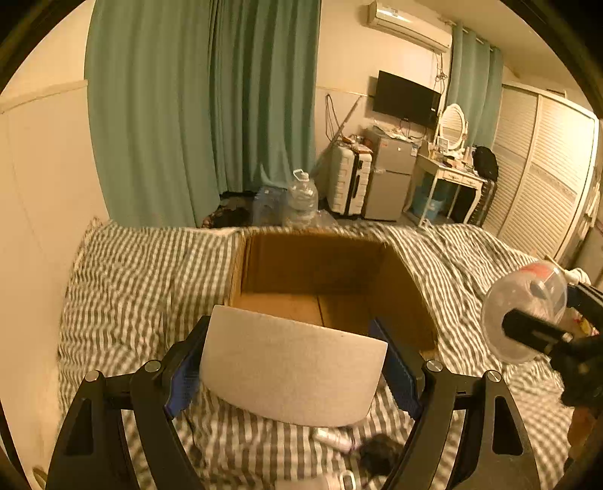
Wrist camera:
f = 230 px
- point (394,381) depth estimate: 80mm
- shallower of point (389,265) and point (190,164): Point (389,265)
- viewer distance to point (268,211): 1904mm
- measured depth of point (245,293): 446mm
- which farther point (436,117) vs point (211,333): Point (436,117)
- point (211,333) ↔ point (268,211) distance: 1877mm
